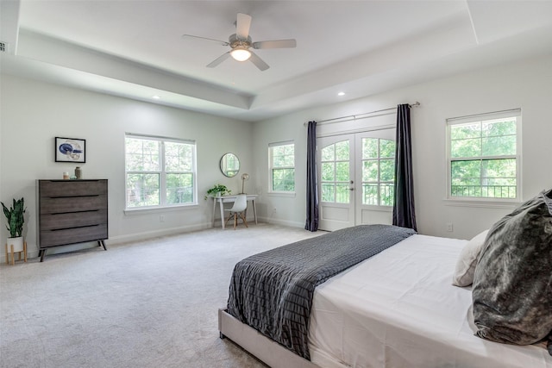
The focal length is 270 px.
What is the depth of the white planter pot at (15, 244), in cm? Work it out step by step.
Opposite edges: (6, 243), (23, 243)
Physical span: about 23.2 cm
Apparent span = 23 - 6 = 17 px
Depth = focal length * physical span / apparent span = 270 * 23.2 / 17 = 368.5 cm
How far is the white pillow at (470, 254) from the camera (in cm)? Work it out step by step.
Opposite edges: (481, 232), (463, 287)
Physical span: about 30.9 cm
Apparent span = sqrt((481 - 463)^2 + (287 - 232)^2) = 58 px
Depth = focal length * physical span / apparent span = 270 * 30.9 / 58 = 143.8 cm
